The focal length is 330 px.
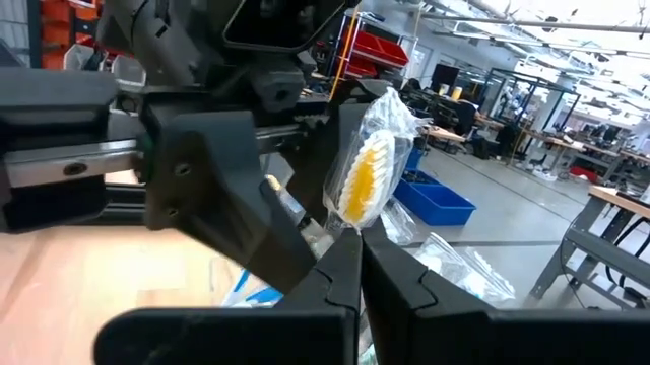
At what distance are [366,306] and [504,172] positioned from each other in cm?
600.8

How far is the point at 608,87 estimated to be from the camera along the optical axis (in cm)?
485.7

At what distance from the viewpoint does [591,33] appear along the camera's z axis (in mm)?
4714

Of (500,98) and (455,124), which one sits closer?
(455,124)

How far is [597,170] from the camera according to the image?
5033 millimetres

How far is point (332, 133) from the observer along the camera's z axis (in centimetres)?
15.0

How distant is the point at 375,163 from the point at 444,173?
469.6cm

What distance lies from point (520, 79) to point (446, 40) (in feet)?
4.419

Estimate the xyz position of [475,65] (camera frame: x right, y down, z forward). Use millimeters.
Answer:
(2413, -1932, 5272)

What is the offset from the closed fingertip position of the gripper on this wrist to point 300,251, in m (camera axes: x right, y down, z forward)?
(-0.020, 0.005, 0.006)

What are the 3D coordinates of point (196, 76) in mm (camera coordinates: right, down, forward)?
(-53, -44, 133)

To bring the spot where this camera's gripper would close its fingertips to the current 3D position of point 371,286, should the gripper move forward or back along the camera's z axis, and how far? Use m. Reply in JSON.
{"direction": "back", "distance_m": 0.024}

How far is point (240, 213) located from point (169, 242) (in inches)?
12.47

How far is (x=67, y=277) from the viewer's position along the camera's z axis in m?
0.302

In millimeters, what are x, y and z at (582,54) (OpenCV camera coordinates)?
(3862, -1973, 4902)

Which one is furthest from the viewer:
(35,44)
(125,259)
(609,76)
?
(609,76)

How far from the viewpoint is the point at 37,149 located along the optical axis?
0.098 meters

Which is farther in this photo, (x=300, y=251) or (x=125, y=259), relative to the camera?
(x=125, y=259)

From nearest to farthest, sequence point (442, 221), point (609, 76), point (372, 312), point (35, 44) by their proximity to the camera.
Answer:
point (372, 312)
point (35, 44)
point (442, 221)
point (609, 76)

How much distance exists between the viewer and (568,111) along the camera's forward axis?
5.107 meters

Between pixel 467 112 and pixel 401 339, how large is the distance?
364.4 centimetres

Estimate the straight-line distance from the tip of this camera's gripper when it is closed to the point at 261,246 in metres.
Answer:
0.034

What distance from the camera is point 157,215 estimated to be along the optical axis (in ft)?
0.406

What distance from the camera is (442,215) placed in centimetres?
287.0

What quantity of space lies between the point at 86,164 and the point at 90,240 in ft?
1.017

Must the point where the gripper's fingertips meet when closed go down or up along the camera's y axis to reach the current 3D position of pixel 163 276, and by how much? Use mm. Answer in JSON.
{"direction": "down", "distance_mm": 76}
